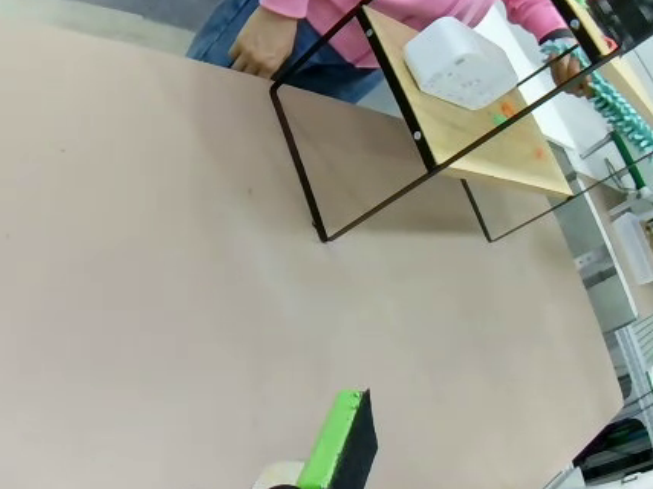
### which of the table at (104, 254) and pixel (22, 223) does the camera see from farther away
The table at (104, 254).

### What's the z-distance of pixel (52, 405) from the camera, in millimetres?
Roughly 356 mm.

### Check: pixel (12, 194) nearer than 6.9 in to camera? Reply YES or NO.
NO

